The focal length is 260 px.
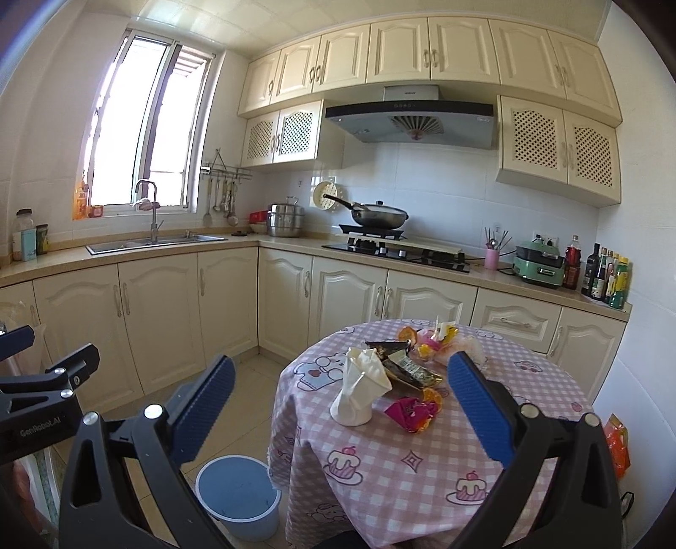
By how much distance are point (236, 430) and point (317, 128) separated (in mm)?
1780

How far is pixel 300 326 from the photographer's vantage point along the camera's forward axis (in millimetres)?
1453

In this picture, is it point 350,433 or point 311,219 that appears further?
point 311,219

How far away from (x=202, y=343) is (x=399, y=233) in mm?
1278

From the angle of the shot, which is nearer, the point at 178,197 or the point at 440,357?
the point at 440,357

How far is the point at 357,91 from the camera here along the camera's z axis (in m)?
1.254

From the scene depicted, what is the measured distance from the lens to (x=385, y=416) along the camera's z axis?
30.9cm

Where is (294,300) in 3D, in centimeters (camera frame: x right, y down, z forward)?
(-25.8, 9.7, 144.1)

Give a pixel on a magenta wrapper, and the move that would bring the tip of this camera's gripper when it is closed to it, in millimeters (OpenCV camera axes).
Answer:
(410,412), offset (81, 116, 143)

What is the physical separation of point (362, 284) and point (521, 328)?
2.490 ft

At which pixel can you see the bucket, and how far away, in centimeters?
[238,494], 61.1 centimeters

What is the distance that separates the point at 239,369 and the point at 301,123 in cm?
166.9

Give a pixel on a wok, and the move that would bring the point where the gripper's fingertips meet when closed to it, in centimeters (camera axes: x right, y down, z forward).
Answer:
(380,218), offset (21.6, -38.3, 122.8)

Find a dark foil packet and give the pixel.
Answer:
(406,365)

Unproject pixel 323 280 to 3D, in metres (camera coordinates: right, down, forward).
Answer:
(-0.084, -0.010, 1.318)

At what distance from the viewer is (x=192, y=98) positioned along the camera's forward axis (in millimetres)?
1386

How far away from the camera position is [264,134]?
169.1cm

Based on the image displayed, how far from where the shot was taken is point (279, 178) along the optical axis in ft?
6.734

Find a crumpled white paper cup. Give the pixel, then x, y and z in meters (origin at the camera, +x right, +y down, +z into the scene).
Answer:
(359, 393), at (0.022, 0.124, 0.272)

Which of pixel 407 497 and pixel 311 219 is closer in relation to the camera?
pixel 407 497

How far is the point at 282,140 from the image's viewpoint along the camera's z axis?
5.329 feet

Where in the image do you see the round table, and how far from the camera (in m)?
[423,465], 0.223 m

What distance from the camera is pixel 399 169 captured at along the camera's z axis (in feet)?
5.195
